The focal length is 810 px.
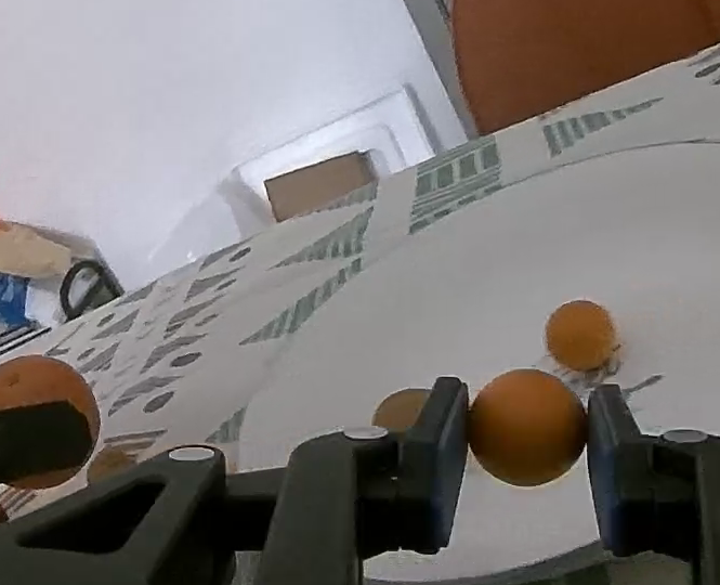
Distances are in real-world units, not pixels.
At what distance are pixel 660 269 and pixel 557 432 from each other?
167mm

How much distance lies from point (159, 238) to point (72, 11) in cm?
59.0

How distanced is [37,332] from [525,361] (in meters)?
1.822

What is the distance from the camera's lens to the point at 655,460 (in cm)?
9.6

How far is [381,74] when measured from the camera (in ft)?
5.573

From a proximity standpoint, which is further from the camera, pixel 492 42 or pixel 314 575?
pixel 492 42

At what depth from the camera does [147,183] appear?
1.909 metres

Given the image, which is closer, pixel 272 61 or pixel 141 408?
pixel 141 408

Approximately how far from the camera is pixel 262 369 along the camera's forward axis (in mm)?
381

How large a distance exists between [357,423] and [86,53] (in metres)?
1.736

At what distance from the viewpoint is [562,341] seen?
9.92 inches

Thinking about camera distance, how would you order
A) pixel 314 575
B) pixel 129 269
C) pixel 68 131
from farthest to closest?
pixel 129 269
pixel 68 131
pixel 314 575

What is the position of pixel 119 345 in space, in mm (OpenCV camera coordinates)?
(-165, 38, 534)

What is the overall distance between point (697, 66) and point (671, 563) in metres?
0.358

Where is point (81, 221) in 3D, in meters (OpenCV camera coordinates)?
(-0.721, -0.164, 1.991)

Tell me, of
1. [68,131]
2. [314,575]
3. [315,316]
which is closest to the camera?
[314,575]

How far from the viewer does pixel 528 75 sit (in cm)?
66.6

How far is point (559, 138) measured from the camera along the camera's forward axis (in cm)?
45.0

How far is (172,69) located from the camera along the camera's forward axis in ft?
5.799

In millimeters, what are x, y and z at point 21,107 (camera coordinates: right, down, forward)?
(-867, -429, 1868)

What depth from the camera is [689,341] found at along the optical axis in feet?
0.777

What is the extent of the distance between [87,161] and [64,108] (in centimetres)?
14.2

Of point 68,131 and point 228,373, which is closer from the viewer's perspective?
point 228,373
